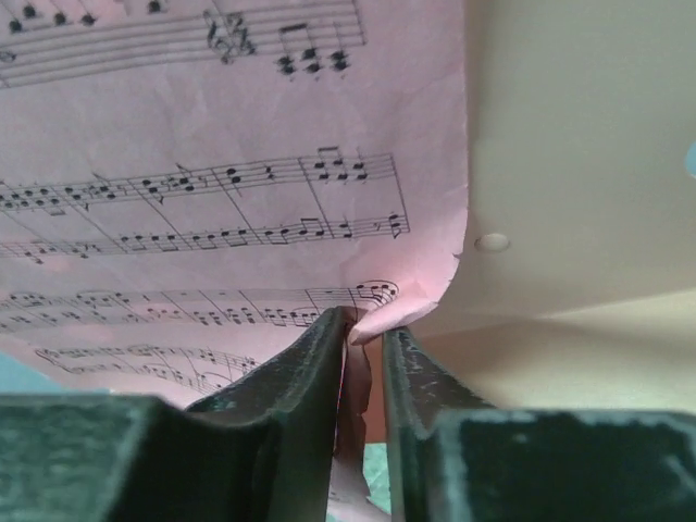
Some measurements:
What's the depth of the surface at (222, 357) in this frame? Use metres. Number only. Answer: 0.194
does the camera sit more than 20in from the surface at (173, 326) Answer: No
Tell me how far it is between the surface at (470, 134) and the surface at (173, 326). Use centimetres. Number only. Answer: 13.2
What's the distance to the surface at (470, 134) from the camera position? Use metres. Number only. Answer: 0.086
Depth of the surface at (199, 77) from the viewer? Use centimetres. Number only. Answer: 8.3
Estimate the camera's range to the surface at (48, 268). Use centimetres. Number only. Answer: 14.7
